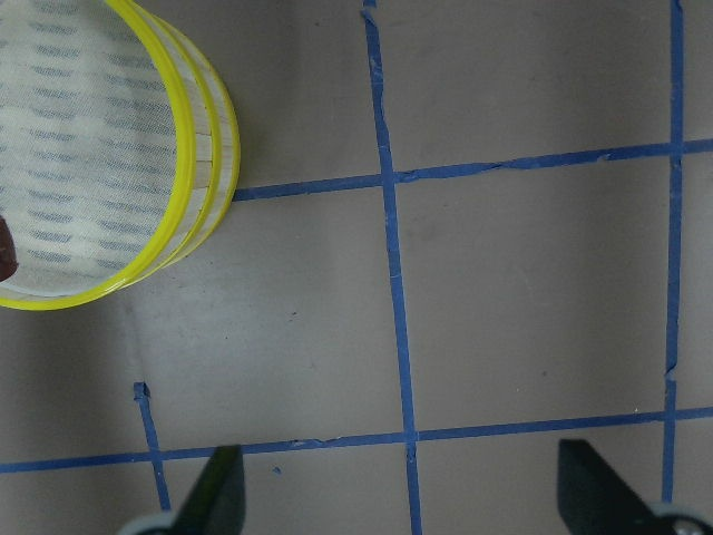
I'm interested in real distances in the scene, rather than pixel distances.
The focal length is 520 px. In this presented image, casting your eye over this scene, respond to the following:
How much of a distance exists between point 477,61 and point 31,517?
60.3 cm

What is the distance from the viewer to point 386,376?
47.3cm

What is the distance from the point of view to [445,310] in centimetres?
45.7

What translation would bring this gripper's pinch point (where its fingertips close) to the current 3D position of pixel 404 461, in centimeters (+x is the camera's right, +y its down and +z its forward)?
(3.2, 12.6, 33.1)

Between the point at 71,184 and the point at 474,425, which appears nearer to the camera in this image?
the point at 71,184

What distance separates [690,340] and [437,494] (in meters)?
0.269

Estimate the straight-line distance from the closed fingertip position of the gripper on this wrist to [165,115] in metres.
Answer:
0.283

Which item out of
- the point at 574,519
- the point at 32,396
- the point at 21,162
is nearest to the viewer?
the point at 574,519

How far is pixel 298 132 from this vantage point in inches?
16.95

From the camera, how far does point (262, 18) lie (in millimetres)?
413

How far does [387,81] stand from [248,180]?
0.460ft

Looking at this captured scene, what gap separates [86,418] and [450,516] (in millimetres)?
362

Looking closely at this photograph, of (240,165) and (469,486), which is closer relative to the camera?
(240,165)

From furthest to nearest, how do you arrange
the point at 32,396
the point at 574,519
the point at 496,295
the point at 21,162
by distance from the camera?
1. the point at 32,396
2. the point at 496,295
3. the point at 21,162
4. the point at 574,519

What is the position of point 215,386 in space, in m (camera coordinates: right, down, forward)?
(-0.133, 0.110, 0.481)

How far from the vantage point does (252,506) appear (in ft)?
1.661

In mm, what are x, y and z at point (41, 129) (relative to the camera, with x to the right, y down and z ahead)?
(-217, -94, 353)

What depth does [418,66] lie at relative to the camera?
1.359ft

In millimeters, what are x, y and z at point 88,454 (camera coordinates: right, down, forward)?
(-262, 181, 500)

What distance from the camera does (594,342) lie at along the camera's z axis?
0.459 m

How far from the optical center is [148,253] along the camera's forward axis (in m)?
0.327

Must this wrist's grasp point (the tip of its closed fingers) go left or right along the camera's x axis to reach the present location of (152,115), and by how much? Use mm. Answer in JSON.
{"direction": "left", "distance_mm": 150}

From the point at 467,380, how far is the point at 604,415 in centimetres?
13.0

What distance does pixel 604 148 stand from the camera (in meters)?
0.420

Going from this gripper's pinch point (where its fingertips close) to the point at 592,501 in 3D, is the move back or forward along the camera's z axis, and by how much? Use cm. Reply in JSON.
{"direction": "back", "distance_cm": 3.6}

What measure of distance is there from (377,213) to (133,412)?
29.8cm
